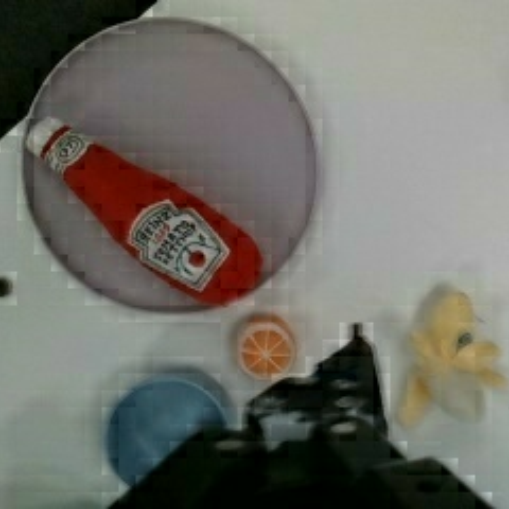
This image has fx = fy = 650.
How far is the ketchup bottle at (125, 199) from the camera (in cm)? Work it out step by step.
Physical size: about 22.1 cm
Edges: (31, 134), (251, 288)
Size in the image = sqrt((251 - 31)^2 + (288 - 134)^2) = 269 px
Distance from the camera = focal length * physical size / size in the image = 650 * 22.1 / 269 = 53.4 cm
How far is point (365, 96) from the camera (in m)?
0.579
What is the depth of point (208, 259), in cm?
51.3
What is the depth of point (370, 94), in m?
0.579
